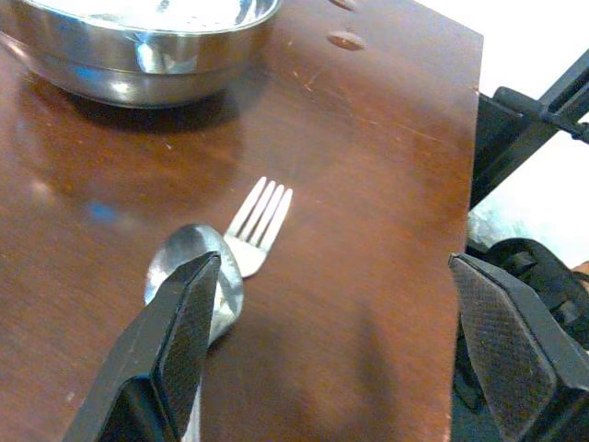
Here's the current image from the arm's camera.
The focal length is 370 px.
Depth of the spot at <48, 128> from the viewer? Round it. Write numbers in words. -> Nineteen centimetres.
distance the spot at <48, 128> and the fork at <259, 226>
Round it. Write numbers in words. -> Twelve centimetres.
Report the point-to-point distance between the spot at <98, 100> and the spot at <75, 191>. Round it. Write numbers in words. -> Five centimetres.
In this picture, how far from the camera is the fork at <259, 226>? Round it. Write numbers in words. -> Nineteen centimetres.
